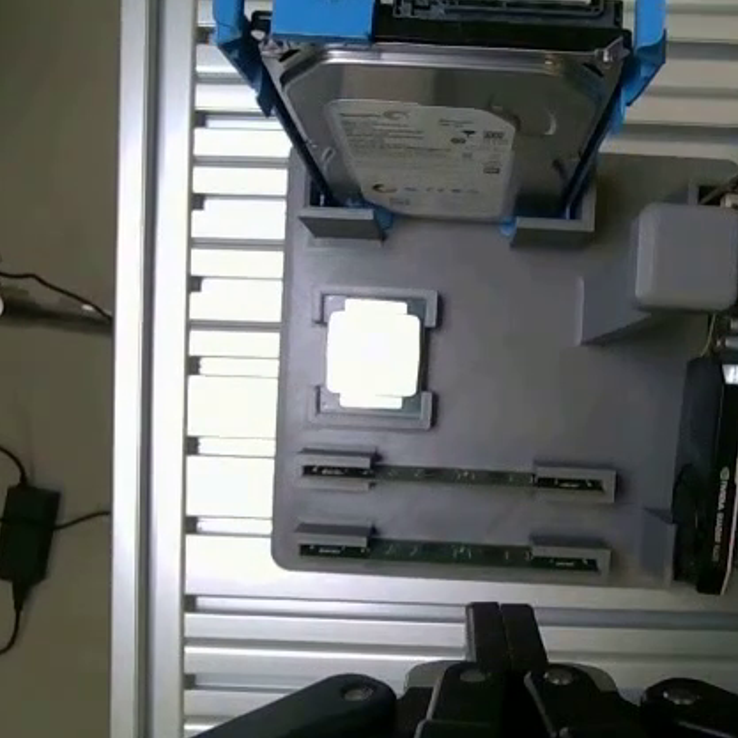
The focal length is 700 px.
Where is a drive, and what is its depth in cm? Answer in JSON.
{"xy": [436, 117], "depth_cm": 21.9}
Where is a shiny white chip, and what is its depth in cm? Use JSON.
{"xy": [370, 354], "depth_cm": 32.2}
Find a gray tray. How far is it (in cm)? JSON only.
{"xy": [480, 400], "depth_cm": 33.5}
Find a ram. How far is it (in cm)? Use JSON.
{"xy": [452, 553], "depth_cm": 33.8}
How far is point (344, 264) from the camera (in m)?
0.334
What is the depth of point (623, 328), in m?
0.260
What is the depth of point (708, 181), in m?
0.329
